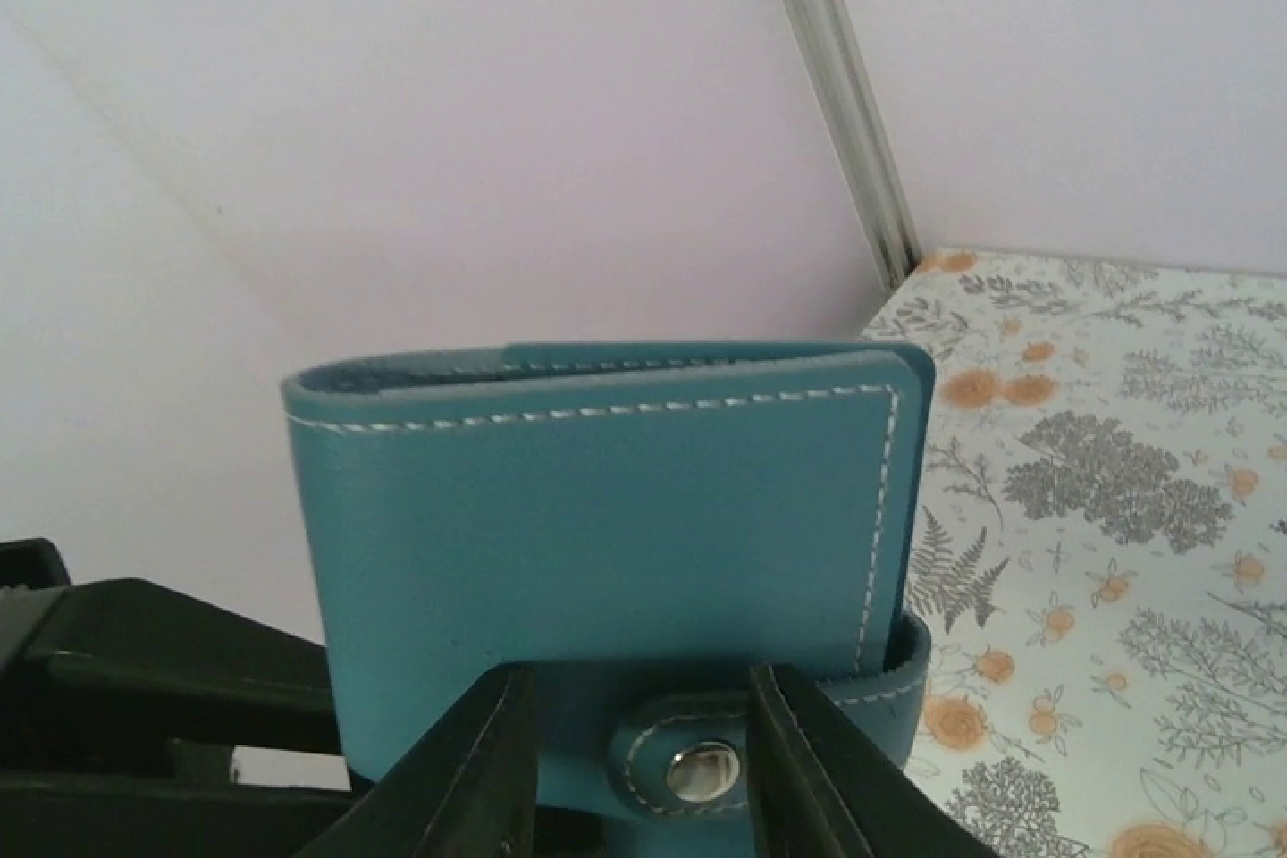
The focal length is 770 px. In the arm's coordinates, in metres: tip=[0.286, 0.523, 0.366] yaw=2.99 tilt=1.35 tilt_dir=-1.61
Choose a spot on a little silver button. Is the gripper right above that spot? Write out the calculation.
Little silver button: at (703, 773)
Where the gripper would land: (651, 708)
Offset right in the picture ≈ 0.002 m
Offset up in the picture ≈ -0.004 m
Picture right, in the arm's axes = (cos(yaw), sin(yaw)) = (cos(2.99), sin(2.99)) = (-0.989, 0.151)
Picture up, in the arm's axes = (-sin(yaw), cos(yaw)) = (-0.151, -0.989)
Move = offset right * picture right + offset up * picture up = 0.002 * (-0.989, 0.151) + (-0.004) * (-0.151, -0.989) = (-0.001, 0.004) m
New position = tip + move = (0.286, 0.523) + (-0.001, 0.004) = (0.285, 0.527) m
Length of the move = sqrt((-0.001)^2 + 0.004^2) = 0.004 m
Lined up (within 0.02 m)? 0.004 < 0.02, so yes
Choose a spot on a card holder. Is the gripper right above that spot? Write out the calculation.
Card holder: at (608, 510)
Where the gripper would land: (651, 708)
Offset right in the picture ≈ 0.008 m (measured in the arm's xy plane; from this camera angle, the point appears left of the landing spot)
Offset up in the picture ≈ 0.009 m
Picture right, in the arm's axes = (cos(yaw), sin(yaw)) = (cos(2.99), sin(2.99)) = (-0.989, 0.151)
Picture up, in the arm's axes = (-sin(yaw), cos(yaw)) = (-0.151, -0.989)
Move = offset right * picture right + offset up * picture up = 0.008 * (-0.989, 0.151) + 0.009 * (-0.151, -0.989) = (-0.009, -0.008) m
New position = tip + move = (0.286, 0.523) + (-0.009, -0.008) = (0.277, 0.515) m
Length of the move = sqrt((-0.009)^2 + (-0.008)^2) = 0.012 m
Lined up (within 0.02 m)? 0.012 < 0.02, so yes
